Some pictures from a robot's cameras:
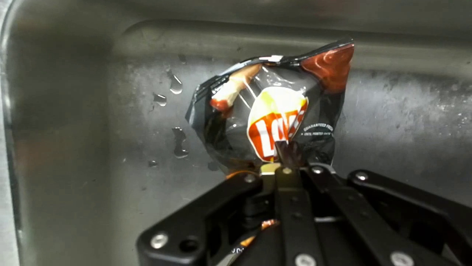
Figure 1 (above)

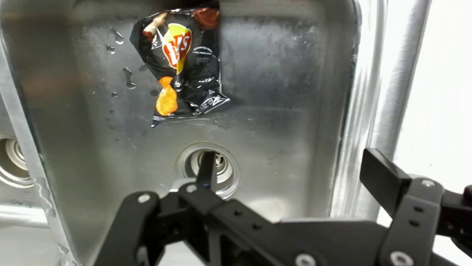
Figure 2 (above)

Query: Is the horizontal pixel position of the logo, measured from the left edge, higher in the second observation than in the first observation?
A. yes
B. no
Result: B.
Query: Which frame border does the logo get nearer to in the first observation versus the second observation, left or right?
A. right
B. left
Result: A.
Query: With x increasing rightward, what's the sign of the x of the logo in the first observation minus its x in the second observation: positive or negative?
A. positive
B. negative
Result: A.
